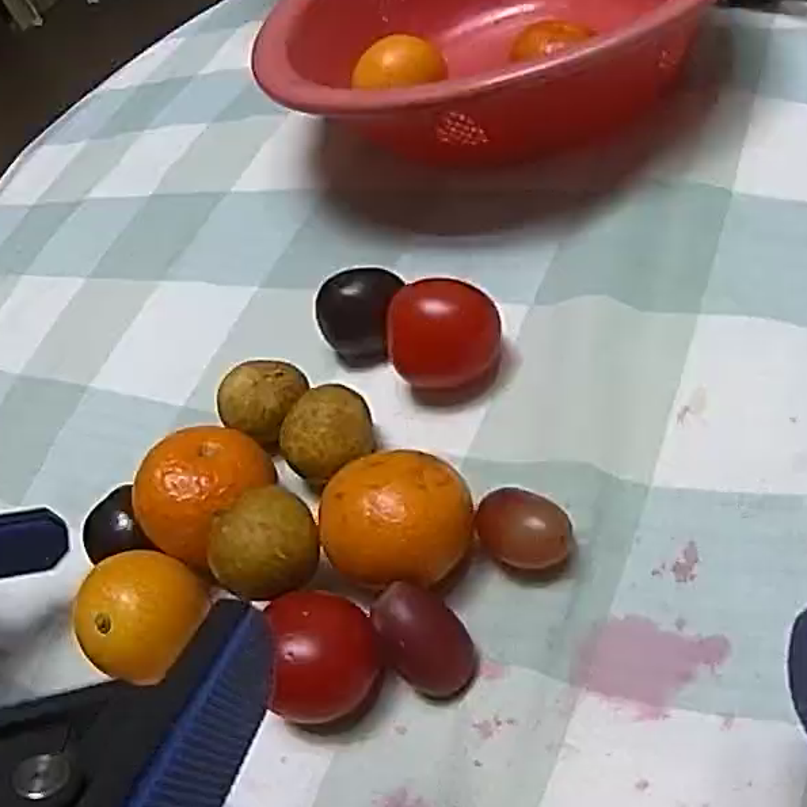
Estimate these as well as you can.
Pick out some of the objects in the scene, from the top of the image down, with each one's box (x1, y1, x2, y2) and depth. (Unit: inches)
1. black plum: [315, 267, 404, 365], 9.5 in
2. red tomato: [387, 278, 502, 391], 8.7 in
3. red grape: [475, 487, 574, 572], 7.3 in
4. red grape: [372, 582, 477, 698], 6.9 in
5. red tomato: [263, 590, 382, 726], 6.7 in

